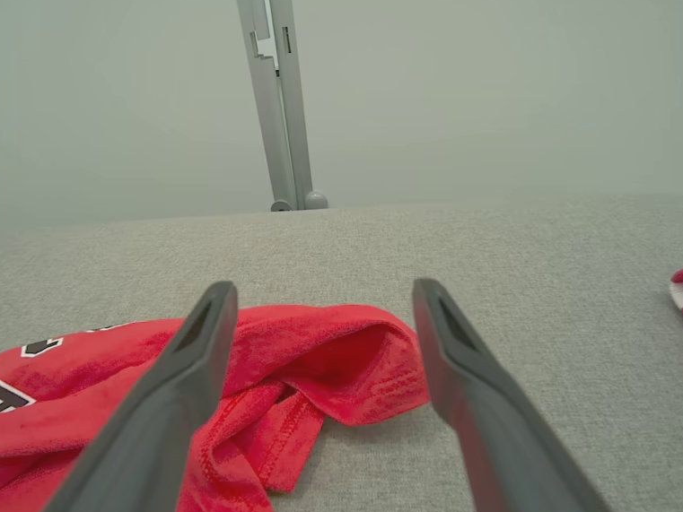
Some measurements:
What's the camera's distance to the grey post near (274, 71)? 0.655 metres
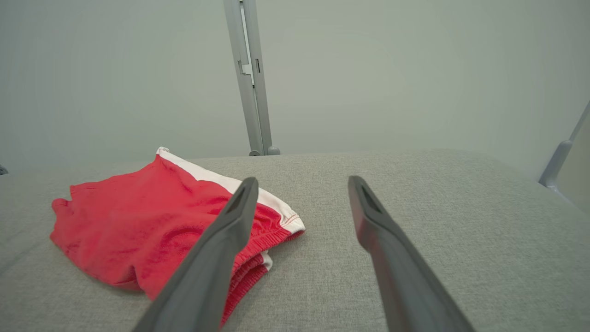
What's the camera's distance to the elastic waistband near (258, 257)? 0.192 metres
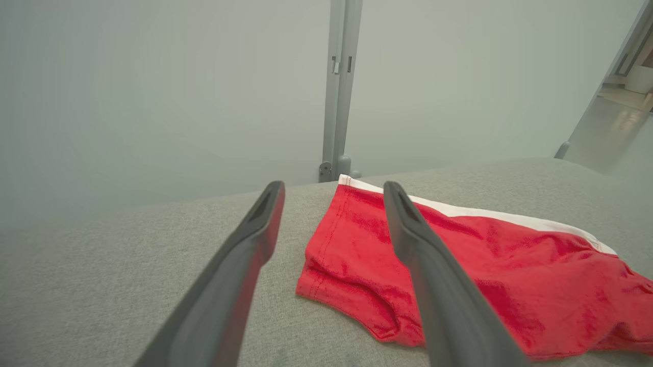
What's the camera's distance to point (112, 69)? 0.436 metres
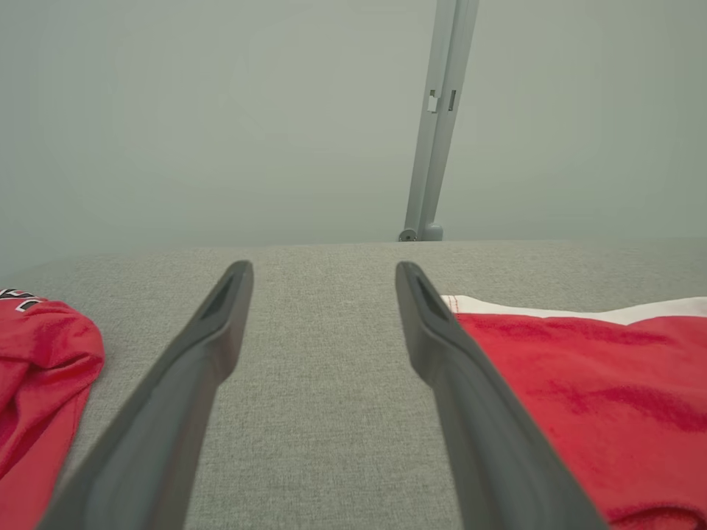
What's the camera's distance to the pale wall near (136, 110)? 0.545 metres
